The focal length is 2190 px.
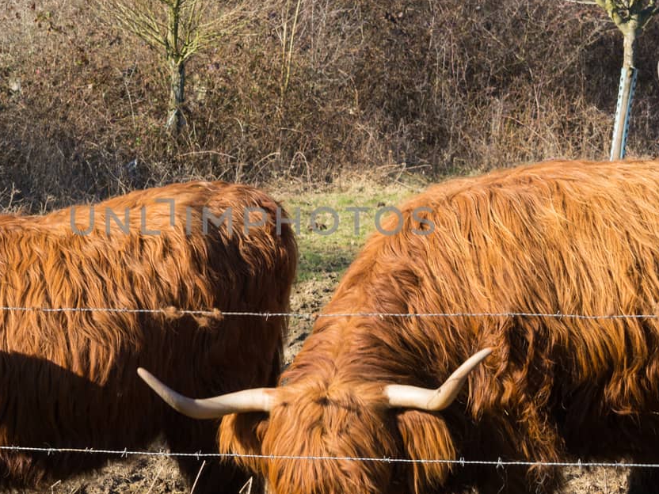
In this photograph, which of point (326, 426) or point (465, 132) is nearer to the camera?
point (326, 426)

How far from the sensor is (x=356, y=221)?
22961 millimetres

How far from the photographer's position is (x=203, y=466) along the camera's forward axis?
29.5ft

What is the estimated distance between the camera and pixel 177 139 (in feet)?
96.5

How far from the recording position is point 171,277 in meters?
8.76

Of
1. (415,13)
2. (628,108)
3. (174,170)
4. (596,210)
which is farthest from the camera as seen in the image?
(415,13)

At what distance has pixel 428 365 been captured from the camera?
839cm

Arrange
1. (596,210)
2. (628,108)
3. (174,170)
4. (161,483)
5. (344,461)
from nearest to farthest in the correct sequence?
1. (344,461)
2. (596,210)
3. (161,483)
4. (628,108)
5. (174,170)

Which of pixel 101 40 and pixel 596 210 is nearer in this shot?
pixel 596 210

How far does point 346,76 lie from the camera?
104 feet

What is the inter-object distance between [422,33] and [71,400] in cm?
2604

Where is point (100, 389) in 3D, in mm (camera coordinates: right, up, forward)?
(-890, -556, 8489)

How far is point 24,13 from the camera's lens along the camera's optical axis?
30.3 metres

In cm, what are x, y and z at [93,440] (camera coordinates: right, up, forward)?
(-94, -77, 865)

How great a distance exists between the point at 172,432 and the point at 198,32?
19.6 metres

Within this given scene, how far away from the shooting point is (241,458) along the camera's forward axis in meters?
8.10

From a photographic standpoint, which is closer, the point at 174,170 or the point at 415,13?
the point at 174,170

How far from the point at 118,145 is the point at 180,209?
19.6 m

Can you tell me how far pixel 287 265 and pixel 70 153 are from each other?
738 inches

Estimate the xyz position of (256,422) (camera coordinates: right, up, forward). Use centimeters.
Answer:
(-27, -64, 804)

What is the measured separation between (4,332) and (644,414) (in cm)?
257

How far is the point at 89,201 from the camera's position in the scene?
26.6 meters

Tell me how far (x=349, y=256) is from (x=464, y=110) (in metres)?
15.0
